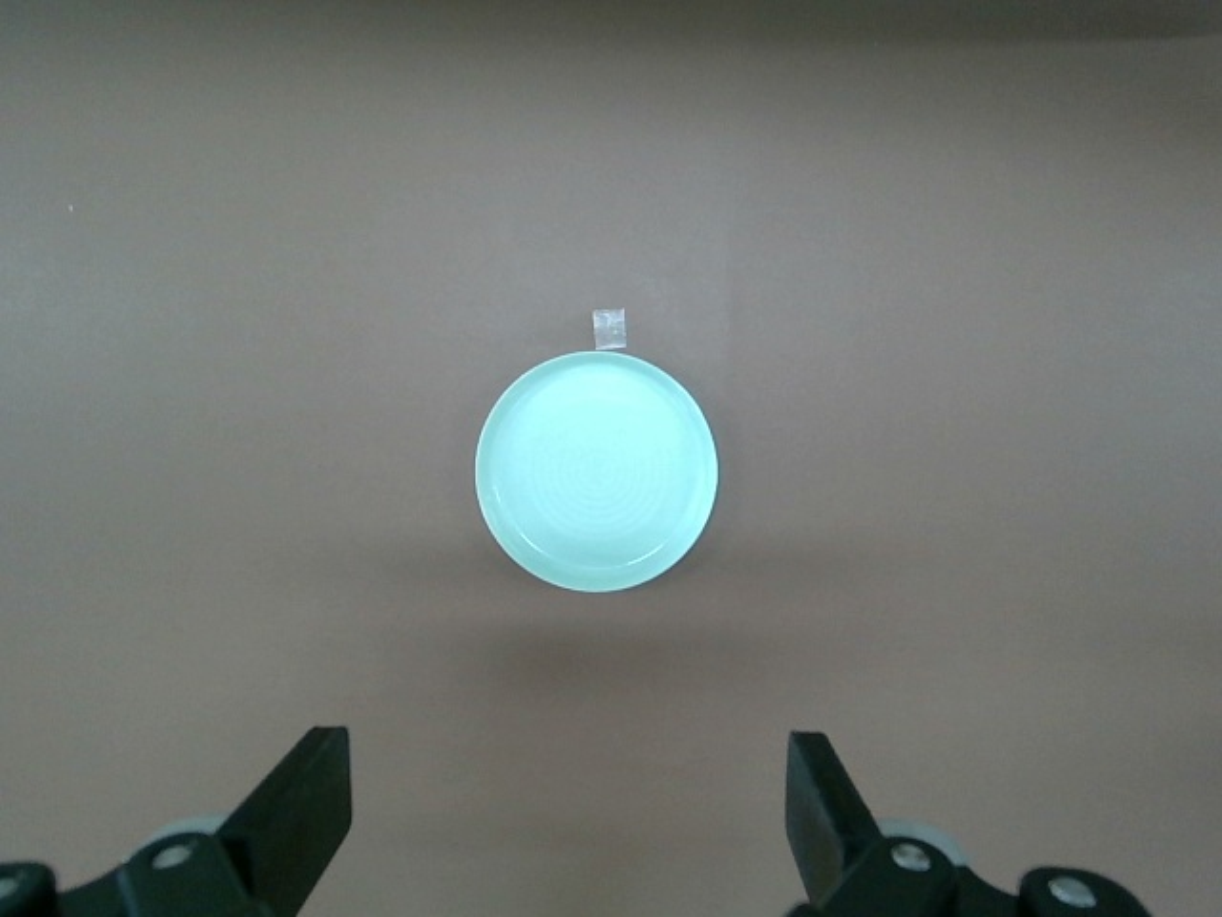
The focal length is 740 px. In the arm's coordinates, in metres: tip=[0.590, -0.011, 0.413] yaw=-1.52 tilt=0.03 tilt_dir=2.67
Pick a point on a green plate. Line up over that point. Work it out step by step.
Green plate: at (596, 457)
Spot straight below the gripper: (611, 486)
Error right in the image ≈ -0.011 m
Error up in the image ≈ 0.023 m
Image right, in the arm's axes = (cos(yaw), sin(yaw)) = (cos(-1.52), sin(-1.52)) = (0.051, -0.999)
Image up, in the arm's axes = (-sin(yaw), cos(yaw)) = (0.999, 0.051)
Move = error right × image right + error up × image up = -0.011 × (0.051, -0.999) + 0.023 × (0.999, 0.051) = (0.022, 0.012) m
Goal = tip + move = (0.590, -0.011) + (0.022, 0.012) = (0.612, 0.001) m
Distance to move = √(0.022² + 0.012²) = 0.025 m
Already lined up (within 0.02 m)? 0.025 ≥ 0.02, so no
